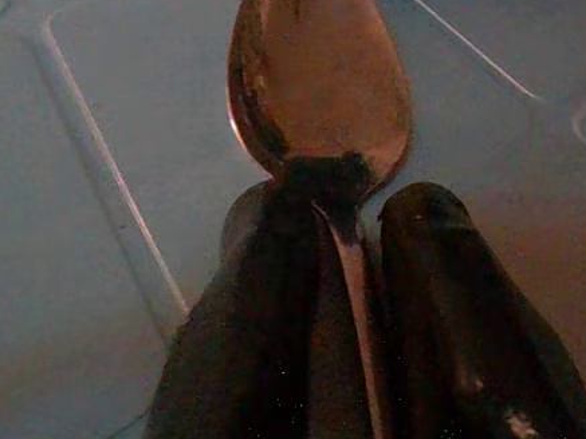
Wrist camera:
How much distance separates the camera from the spoon @ 318,78? Answer in inches. Roughly is fine. Reply in plain English.

Its depth is about 5 in.

Give me the range from the camera to the spot at pixel 553,122. Answer in inches. Roughly is fine. Reply in plain English.

5 in from the camera.

Q: distance between the spot at pixel 28,230 and the spoon @ 318,78? Answer in inches. Roughly is fine. Reply in plain English.

The distance is about 3 in.

How much more remote from the camera is the spot at pixel 106,133 than the spot at pixel 539,325? Answer in inches. Roughly is fine. Reply in plain English.

2 in.

Distance from the spot at pixel 539,325 to the spot at pixel 106,133? Answer in inches. Roughly is fine. Reply in plain English.

About 4 in, straight-line.

